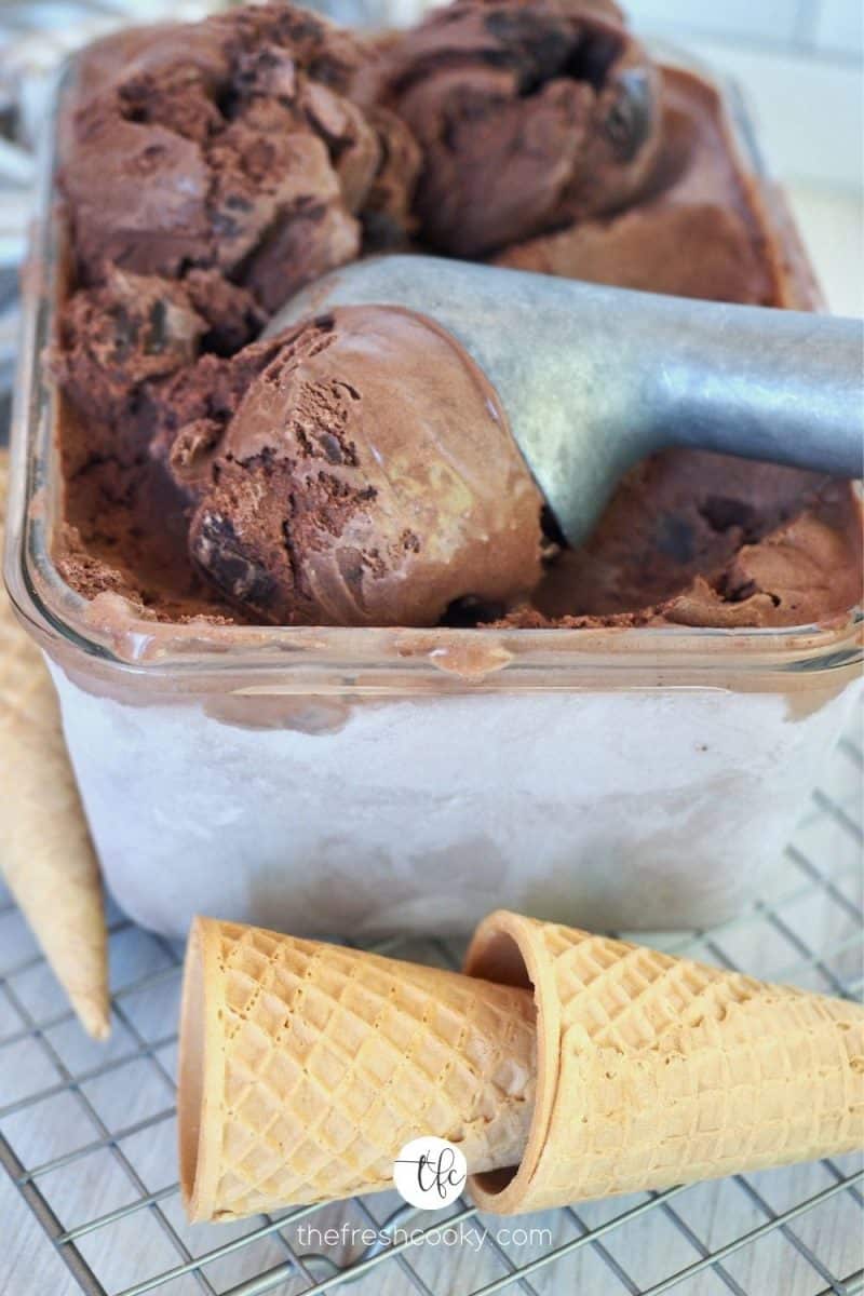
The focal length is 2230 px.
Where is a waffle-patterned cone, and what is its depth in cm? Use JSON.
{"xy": [336, 1068], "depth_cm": 36.0}
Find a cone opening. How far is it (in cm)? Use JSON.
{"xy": [190, 1065], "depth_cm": 38.6}
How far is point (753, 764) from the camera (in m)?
0.39
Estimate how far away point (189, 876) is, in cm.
40.5
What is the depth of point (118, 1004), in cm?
41.5
